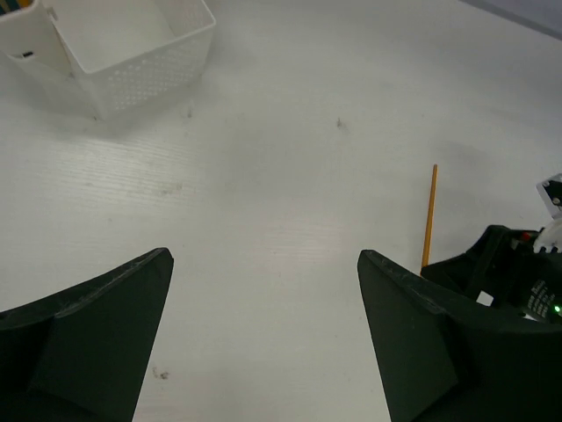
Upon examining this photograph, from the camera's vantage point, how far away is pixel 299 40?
1.446 ft

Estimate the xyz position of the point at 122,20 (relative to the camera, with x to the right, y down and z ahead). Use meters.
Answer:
(-0.167, -0.211, 0.366)

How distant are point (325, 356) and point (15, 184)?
1.203 feet

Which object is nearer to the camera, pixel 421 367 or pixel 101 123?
pixel 421 367

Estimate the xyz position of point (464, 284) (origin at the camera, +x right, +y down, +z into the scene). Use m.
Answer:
(0.194, 0.071, 0.355)

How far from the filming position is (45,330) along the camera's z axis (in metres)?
0.07

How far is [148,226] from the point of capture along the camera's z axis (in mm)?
352

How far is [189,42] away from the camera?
29.8 centimetres

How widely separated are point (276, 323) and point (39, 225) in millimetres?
257

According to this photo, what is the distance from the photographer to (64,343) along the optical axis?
7.6cm

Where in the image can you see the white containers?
(132, 61)

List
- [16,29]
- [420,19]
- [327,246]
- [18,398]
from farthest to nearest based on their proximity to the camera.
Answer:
1. [420,19]
2. [327,246]
3. [16,29]
4. [18,398]

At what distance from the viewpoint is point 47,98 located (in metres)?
0.33

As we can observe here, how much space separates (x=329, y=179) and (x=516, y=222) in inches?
13.12

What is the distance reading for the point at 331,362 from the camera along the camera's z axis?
401 mm

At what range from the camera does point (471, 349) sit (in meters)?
0.06

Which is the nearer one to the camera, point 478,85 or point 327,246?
point 327,246

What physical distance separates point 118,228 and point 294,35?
319mm
